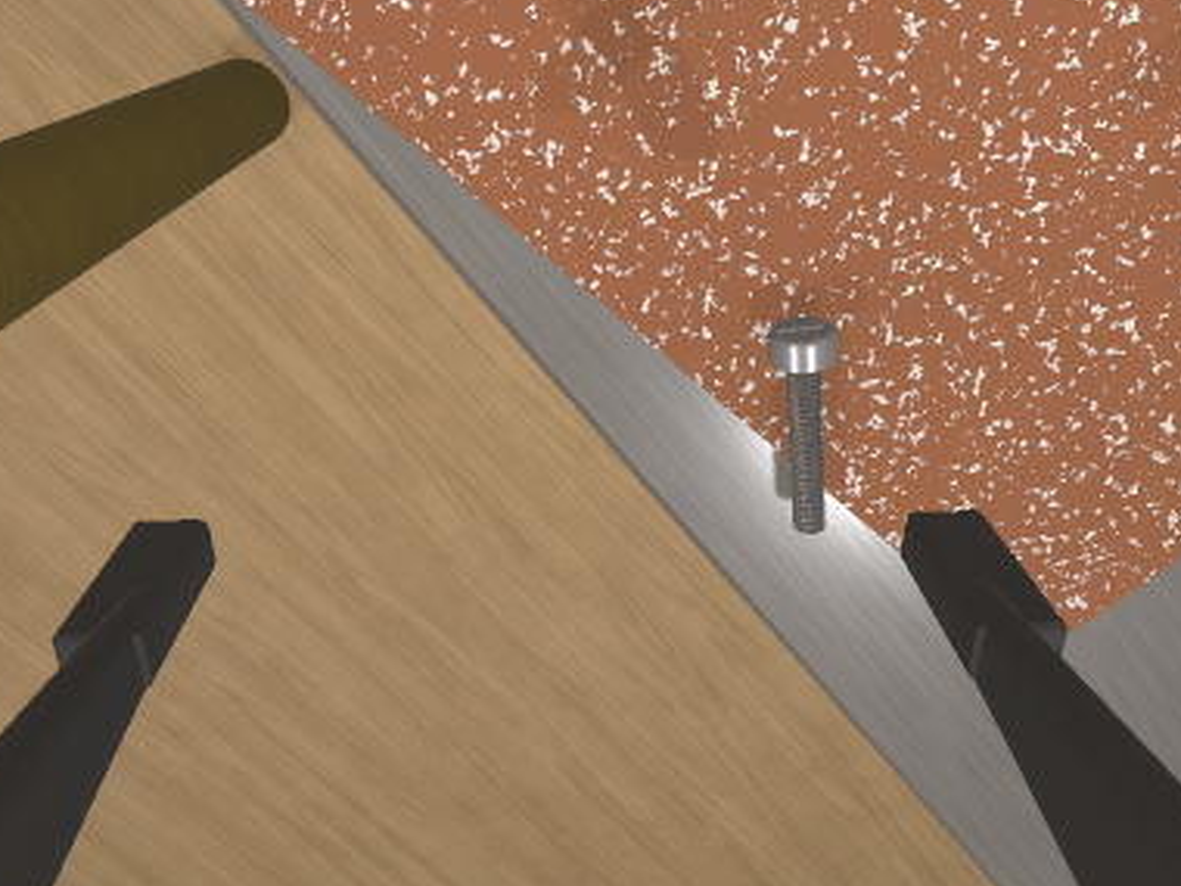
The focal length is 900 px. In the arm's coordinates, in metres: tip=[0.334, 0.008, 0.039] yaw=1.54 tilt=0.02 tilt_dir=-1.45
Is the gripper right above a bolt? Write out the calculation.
Bolt: at (803, 362)
Going straight down, the gripper lands at: (560, 333)
Gap right in the image ≈ 0.040 m
Gap up in the image ≈ -0.001 m
Image right, in the arm's axes = (cos(yaw), sin(yaw)) = (cos(1.54), sin(1.54)) = (0.031, 1.000)
Image up, in the arm's axes = (-sin(yaw), cos(yaw)) = (-1.000, 0.031)
Move = gap right × image right + gap up × image up = 0.040 × (0.031, 1.000) + (-0.001) × (-1.000, 0.031) = (0.002, 0.040) m
New position = tip + move = (0.334, 0.008) + (0.002, 0.040) = (0.336, 0.048) m
Distance to move = √(0.002² + 0.040²) = 0.040 m
Lined up (within 0.02 m)? 0.040 ≥ 0.02, so no
